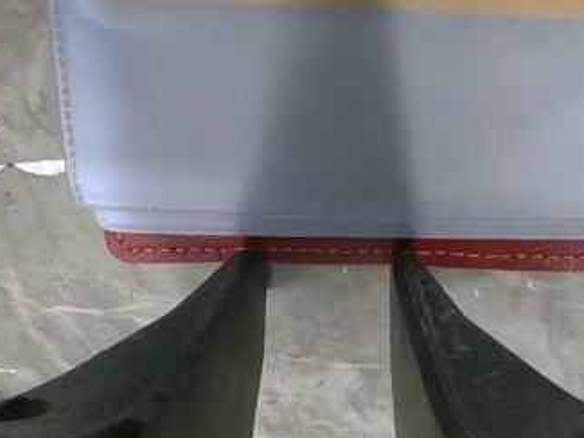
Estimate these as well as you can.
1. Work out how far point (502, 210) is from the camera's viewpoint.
~12.6 cm
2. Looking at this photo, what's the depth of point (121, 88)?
~12.5 cm
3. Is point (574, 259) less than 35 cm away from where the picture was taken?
yes
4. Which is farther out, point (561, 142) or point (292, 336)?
point (292, 336)
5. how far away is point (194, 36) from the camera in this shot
~12.0 cm
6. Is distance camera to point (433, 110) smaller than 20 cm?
yes
